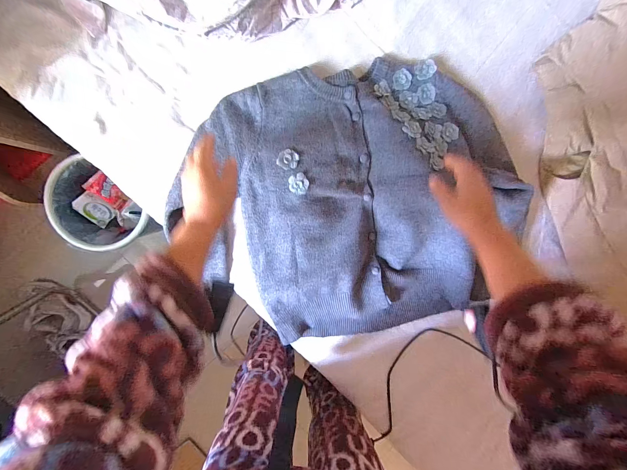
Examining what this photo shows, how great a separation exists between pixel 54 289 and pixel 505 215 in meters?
1.55

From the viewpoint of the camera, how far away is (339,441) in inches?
21.81

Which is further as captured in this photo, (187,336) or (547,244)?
(547,244)

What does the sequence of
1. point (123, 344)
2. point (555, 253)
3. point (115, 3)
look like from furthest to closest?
point (555, 253) > point (115, 3) > point (123, 344)

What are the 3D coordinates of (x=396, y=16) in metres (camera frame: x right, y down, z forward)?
(0.171, -0.450, 0.550)

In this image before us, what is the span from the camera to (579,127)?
57.1cm

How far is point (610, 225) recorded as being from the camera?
0.57m

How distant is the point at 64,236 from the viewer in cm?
76.2

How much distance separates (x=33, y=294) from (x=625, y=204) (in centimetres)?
180.6

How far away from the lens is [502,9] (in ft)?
1.85

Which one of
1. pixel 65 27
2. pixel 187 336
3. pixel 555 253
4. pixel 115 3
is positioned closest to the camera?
pixel 187 336

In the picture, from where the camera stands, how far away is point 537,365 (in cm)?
24.9

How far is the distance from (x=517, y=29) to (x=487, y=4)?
0.280 ft

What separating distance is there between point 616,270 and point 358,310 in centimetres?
58.9

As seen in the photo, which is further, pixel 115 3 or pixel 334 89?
pixel 334 89

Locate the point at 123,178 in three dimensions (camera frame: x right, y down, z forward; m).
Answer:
(-0.396, -0.119, 0.557)

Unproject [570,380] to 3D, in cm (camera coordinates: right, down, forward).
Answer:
(21.9, 12.4, 22.7)

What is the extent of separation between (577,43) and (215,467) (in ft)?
3.45

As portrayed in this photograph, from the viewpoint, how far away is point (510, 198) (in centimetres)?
55.1

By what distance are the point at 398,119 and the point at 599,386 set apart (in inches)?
18.00

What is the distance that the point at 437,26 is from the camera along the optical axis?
22.29 inches

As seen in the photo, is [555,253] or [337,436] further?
[555,253]

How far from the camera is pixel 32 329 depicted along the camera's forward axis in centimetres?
100.6
